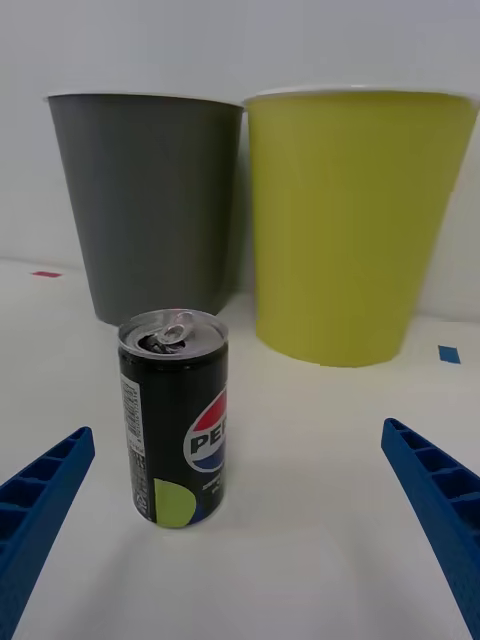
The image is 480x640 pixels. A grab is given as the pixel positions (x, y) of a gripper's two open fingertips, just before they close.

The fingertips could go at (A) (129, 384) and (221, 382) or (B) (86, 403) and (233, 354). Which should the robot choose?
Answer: B

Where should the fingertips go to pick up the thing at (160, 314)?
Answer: [[97, 387], [249, 380]]

